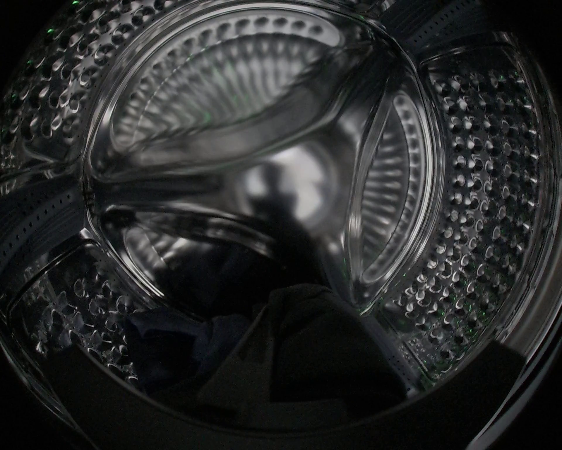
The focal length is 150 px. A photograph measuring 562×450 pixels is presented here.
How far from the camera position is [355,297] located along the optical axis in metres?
0.198

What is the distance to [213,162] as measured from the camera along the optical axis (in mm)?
109

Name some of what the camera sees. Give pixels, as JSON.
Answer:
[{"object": "drum", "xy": [469, 176]}]

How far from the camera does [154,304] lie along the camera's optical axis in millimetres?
158

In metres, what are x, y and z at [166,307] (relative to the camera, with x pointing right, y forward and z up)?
(-0.155, 0.161, -0.112)

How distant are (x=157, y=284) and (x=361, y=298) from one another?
0.992ft

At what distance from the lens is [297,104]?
0.326 ft

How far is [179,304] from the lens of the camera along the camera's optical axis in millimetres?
173

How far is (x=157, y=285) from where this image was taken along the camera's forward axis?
0.166 m

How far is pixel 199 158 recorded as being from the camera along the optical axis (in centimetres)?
10.7

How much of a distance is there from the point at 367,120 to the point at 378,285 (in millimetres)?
240

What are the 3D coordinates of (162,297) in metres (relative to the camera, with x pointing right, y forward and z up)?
(-0.167, 0.169, -0.103)

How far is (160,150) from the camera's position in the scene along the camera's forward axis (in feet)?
0.337
